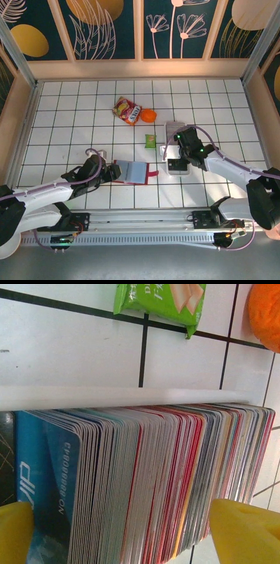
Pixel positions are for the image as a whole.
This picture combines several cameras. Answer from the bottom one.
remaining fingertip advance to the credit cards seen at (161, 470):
1.6 cm
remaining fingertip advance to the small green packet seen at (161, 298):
8.4 cm
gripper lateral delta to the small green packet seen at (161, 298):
right by 2.5 cm
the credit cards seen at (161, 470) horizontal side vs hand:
right
